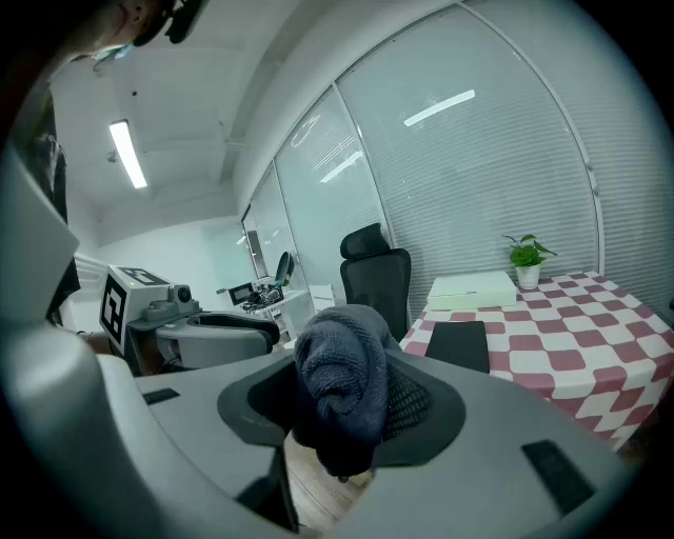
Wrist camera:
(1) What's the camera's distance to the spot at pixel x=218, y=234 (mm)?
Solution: 2885
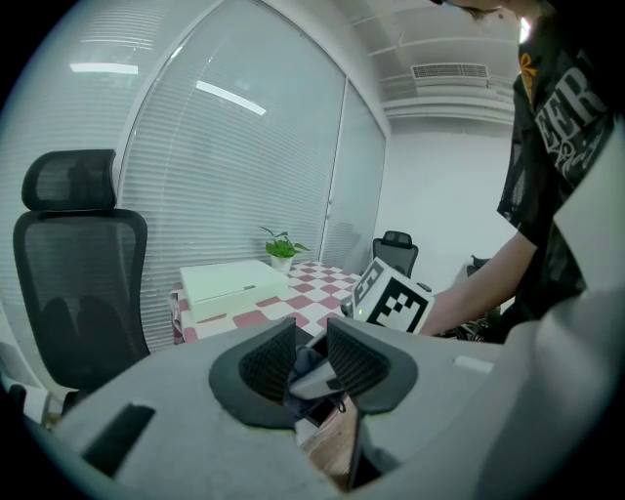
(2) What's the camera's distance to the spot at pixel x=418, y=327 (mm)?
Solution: 116
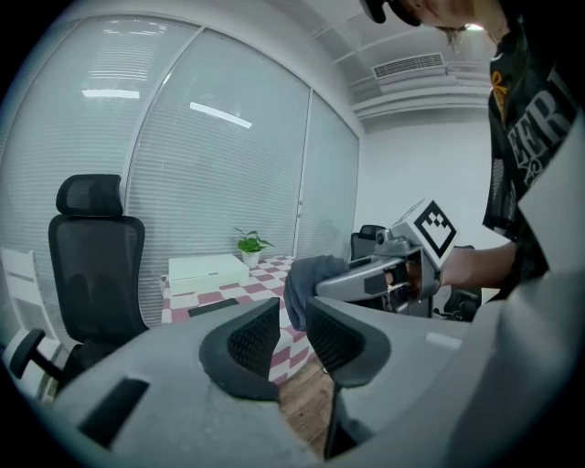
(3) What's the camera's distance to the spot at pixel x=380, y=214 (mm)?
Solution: 1612
